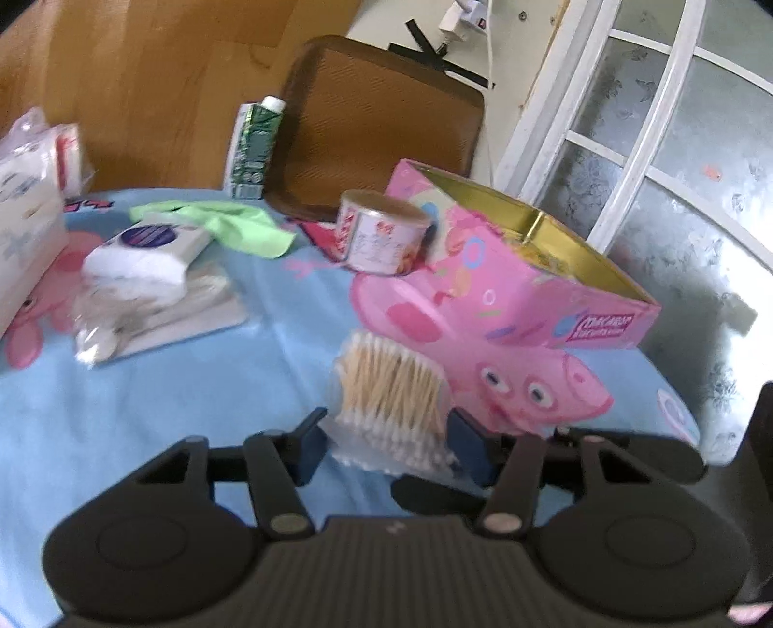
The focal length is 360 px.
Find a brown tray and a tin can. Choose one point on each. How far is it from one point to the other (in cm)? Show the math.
Brown tray: pixel (366, 107), depth ~ 41.5 cm
Tin can: pixel (379, 232), depth ~ 27.3 cm
Difference in the image plane ~ 22.5 cm
Depth difference = 41.5 - 27.3 = 14.2 cm
Straight-line distance = sqrt(difference in the image plane**2 + depth difference**2) = sqrt(22.5**2 + 14.2**2) = 26.6 cm
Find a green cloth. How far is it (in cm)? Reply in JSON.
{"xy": [240, 227], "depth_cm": 26.9}
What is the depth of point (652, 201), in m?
0.424
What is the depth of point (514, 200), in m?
0.532
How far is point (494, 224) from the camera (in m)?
0.557
